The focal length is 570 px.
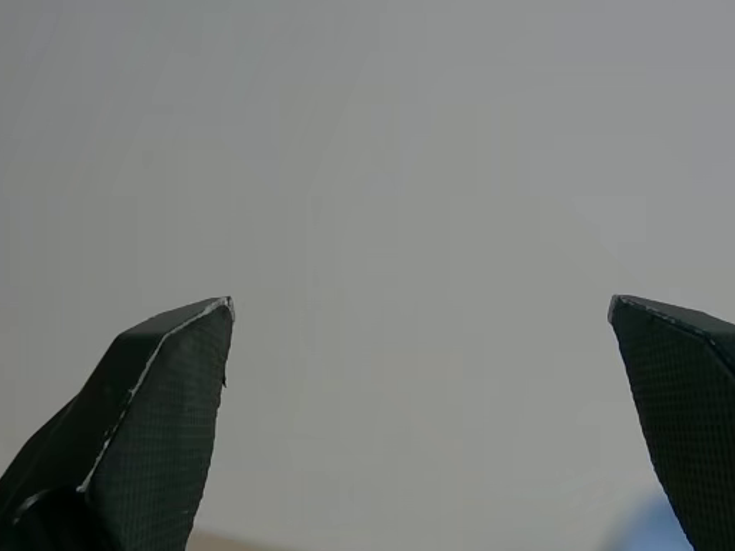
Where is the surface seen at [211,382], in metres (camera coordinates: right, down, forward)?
(-0.025, 0.017, 0.092)

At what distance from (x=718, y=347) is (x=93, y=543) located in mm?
77

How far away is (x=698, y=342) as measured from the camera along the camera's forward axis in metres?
0.075

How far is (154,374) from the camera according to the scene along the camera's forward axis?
0.070 m

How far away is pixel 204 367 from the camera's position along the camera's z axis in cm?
8.9

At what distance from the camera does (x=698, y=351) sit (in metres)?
0.075

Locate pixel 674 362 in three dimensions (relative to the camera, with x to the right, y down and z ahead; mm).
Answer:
(45, 13, 82)

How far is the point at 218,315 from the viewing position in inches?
3.79

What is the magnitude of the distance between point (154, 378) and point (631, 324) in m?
0.076

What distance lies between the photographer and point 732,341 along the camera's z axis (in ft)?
0.238

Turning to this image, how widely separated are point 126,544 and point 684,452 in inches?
2.89

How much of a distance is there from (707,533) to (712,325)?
0.028 meters

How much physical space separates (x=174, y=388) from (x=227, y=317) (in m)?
0.027

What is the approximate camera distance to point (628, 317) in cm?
9.8

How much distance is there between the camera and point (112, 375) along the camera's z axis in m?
0.068

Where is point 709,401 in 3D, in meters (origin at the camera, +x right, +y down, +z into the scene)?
(0.044, 0.016, 0.073)

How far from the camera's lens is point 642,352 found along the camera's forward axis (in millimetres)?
92
